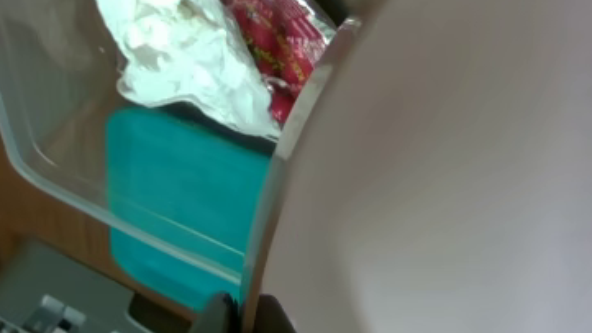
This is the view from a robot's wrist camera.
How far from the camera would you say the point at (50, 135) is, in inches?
12.1 in
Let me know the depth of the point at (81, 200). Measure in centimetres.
30.4 cm
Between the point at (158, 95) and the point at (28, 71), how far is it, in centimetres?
8.6 cm
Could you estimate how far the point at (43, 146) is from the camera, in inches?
12.0 in
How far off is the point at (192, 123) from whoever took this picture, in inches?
14.4 in
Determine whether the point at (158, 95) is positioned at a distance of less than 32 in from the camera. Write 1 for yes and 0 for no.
1
